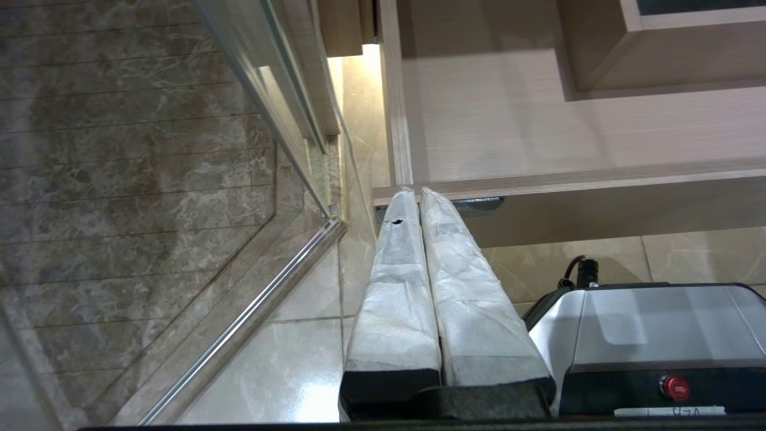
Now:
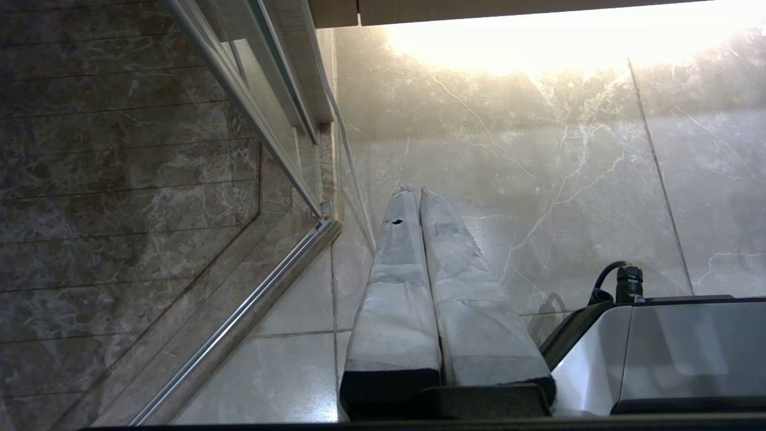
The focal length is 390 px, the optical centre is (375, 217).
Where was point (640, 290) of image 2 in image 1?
[595, 278]
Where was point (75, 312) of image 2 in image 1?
[115, 300]
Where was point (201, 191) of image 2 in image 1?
[223, 194]
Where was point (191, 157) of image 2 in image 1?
[214, 164]
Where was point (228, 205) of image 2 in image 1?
[248, 206]
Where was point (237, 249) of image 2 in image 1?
[256, 245]
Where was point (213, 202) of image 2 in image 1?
[235, 204]
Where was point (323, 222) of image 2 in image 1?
[331, 222]
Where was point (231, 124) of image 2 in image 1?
[250, 135]
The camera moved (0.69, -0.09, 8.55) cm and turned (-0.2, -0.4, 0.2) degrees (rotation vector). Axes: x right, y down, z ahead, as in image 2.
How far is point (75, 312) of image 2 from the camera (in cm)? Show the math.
Match in image 1: (115, 300)
Lens distortion: small
Without the rotation = (115, 300) rotated by (0.2, 0.4, -0.2) degrees = (119, 299)
Parallax in x = 119 − 75 = 44 px
Pixels from centre = 119 − 375 = -256 px
Depth = (focal length × move right − pixels from centre × move ahead) / parallax = (390 × 0.69 − (-256) × 8.55) / 44 = (269.1 − (-2188.8)) / 44 = 2457.9 / 44 = 55.9 cm
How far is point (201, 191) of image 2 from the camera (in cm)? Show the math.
Match in image 1: (223, 194)
Lens distortion: small
Without the rotation = (223, 194) rotated by (0.2, 0.4, -0.2) degrees = (226, 193)
Parallax in x = 226 − 201 = 25 px
Pixels from centre = 226 − 375 = -149 px
Depth = (focal length × move right − pixels from centre × move ahead) / parallax = (390 × 0.69 − (-149) × 8.55) / 25 = (269.1 − (-1273.95)) / 25 = 1543.05 / 25 = 61.7 cm
